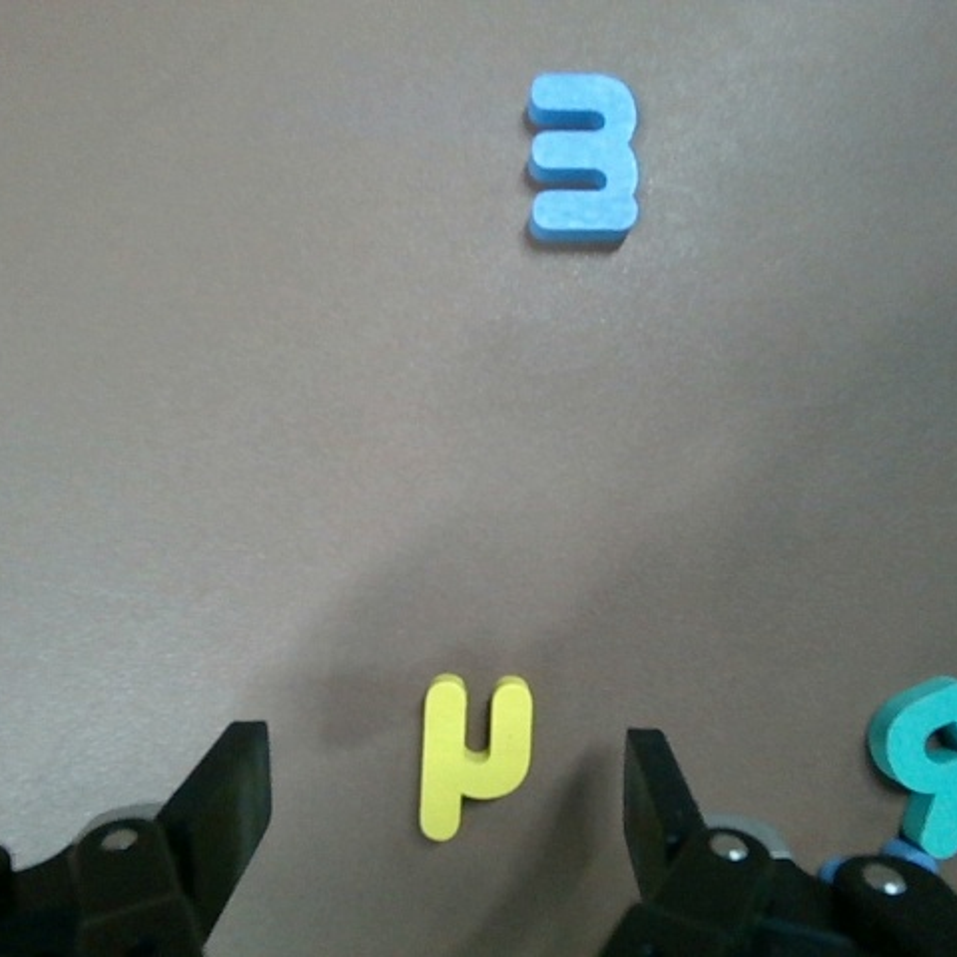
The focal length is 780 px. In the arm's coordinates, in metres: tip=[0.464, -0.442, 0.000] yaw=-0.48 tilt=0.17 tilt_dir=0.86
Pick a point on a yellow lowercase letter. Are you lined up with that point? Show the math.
Yellow lowercase letter: at (471, 754)
Where the gripper would land: (446, 778)
Gap right in the picture ≈ 0.006 m
Gap up in the picture ≈ 0.004 m
Picture right, in the arm's axes = (cos(yaw), sin(yaw)) = (cos(-0.48), sin(-0.48)) = (0.887, -0.462)
Picture up, in the arm's axes = (-sin(yaw), cos(yaw)) = (0.462, 0.887)
Move = gap right * picture right + gap up * picture up = 0.006 * (0.887, -0.462) + 0.004 * (0.462, 0.887) = (0.007, 0.001) m
New position = tip + move = (0.464, -0.442) + (0.007, 0.001) = (0.471, -0.441) m
Length of the move = sqrt(0.007^2 + 0.001^2) = 0.007 m
Lined up (within 0.02 m)? 0.007 < 0.02, so yes
